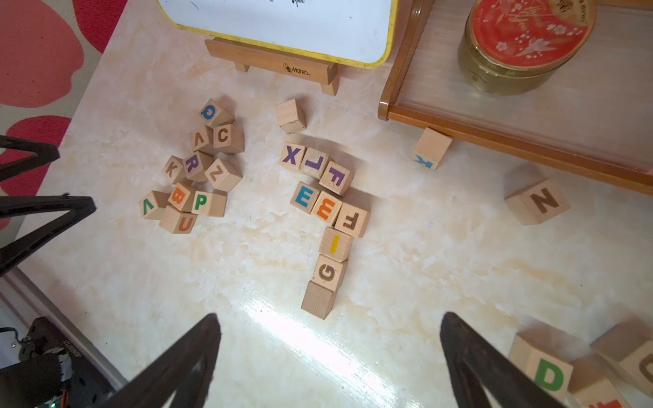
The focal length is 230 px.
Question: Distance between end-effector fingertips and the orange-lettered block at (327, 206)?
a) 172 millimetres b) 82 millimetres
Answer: a)

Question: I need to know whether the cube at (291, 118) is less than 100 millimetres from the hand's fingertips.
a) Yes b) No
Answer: b)

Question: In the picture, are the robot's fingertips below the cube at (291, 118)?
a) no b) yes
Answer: b)

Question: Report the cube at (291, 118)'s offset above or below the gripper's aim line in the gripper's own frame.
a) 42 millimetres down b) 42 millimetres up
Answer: b)

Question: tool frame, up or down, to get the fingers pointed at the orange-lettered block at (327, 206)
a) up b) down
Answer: b)

